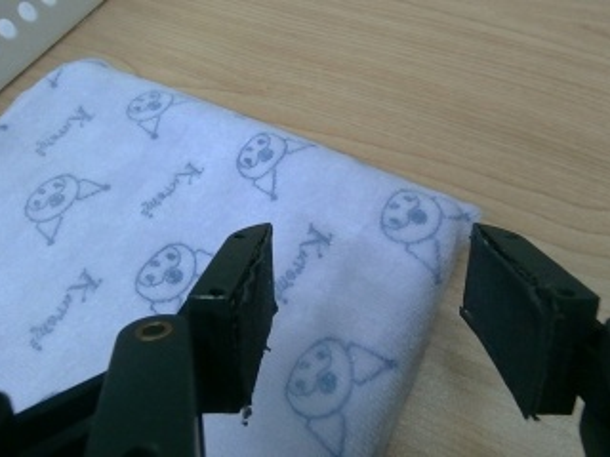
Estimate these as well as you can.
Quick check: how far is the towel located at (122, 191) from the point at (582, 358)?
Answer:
The distance of the towel located at (122, 191) from the point at (582, 358) is about 14.5 centimetres.
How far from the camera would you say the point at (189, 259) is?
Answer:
From where the picture was taken, the point at (189, 259) is about 13.2 centimetres away.
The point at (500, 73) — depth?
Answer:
Looking through the camera, the point at (500, 73) is about 17.8 centimetres away.
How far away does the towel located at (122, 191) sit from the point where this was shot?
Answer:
The range from the camera to the towel located at (122, 191) is 15.2 centimetres.
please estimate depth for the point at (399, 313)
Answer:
From the look of it, the point at (399, 313) is 10.9 centimetres from the camera.
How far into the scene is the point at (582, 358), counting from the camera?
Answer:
Along the camera's viewing axis, the point at (582, 358) is 6.5 centimetres out.
